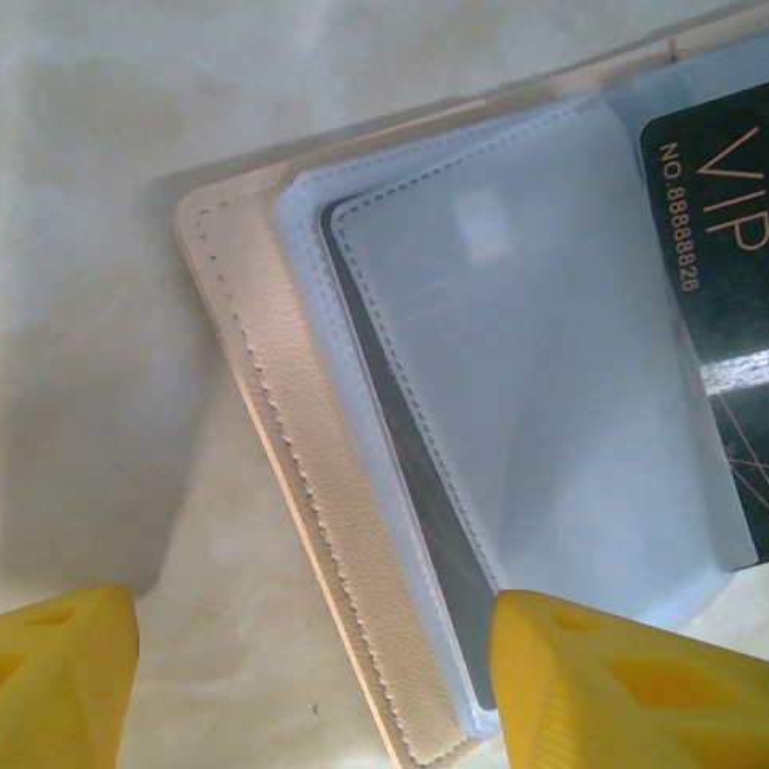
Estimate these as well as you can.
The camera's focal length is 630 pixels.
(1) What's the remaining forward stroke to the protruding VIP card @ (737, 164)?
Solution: 3.9 cm
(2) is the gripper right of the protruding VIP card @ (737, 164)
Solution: nope
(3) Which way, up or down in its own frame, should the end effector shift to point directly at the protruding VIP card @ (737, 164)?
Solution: up
